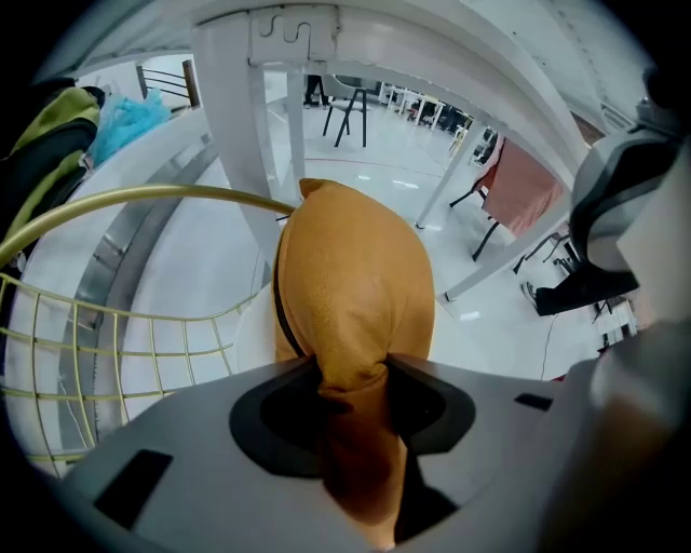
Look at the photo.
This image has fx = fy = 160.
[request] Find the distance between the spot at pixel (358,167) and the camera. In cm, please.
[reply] 128.6 centimeters.
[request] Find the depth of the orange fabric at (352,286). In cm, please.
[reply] 10.4 centimeters.
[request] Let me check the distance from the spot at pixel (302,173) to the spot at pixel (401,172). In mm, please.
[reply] 1163 millimeters.
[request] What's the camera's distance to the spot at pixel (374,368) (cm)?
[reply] 8.8 centimeters.
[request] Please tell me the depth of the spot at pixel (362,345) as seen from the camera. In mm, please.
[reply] 93 millimeters.
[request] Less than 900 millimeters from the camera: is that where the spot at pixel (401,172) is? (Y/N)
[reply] N.
